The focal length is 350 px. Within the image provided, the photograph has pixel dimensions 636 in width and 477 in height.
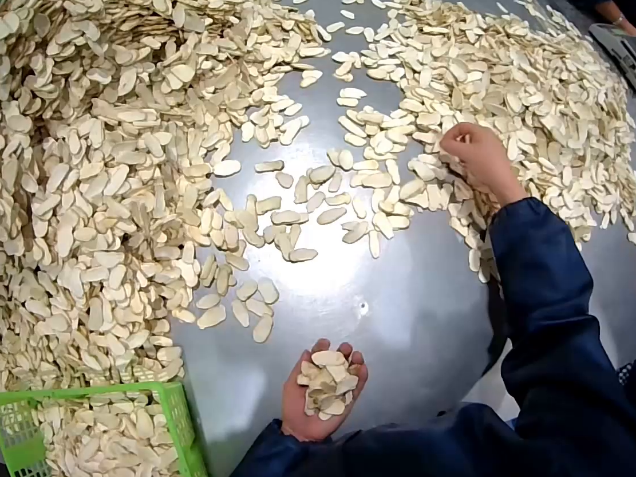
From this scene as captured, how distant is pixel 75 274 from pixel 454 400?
1.694 ft

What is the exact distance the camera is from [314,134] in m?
0.525

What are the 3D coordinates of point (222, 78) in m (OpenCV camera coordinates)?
(-0.149, -0.248, 0.491)

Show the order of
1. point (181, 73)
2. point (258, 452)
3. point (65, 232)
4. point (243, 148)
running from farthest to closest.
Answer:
point (243, 148) → point (181, 73) → point (258, 452) → point (65, 232)

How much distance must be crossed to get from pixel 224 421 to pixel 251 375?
7.7 cm

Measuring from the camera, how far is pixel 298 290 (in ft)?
1.523

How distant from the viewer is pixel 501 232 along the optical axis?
39.3 centimetres

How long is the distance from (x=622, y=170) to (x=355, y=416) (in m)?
0.727

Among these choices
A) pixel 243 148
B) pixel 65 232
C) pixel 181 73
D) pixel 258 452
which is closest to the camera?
pixel 65 232

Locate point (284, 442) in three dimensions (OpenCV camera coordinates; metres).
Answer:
(-0.044, 0.242, 0.371)

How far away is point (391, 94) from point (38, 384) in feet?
2.464

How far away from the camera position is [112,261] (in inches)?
14.16

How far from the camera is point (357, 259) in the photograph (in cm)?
47.5

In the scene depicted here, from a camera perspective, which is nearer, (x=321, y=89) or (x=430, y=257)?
(x=430, y=257)

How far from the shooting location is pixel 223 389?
0.429 metres

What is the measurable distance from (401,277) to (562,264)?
0.216m

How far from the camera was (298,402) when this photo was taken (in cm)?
38.4

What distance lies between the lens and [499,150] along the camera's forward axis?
408 millimetres

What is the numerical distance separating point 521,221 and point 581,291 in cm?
11.6

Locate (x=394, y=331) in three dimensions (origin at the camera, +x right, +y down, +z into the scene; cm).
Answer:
(10.0, 12.3, 44.9)

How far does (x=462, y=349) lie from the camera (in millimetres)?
443

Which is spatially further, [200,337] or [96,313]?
[200,337]
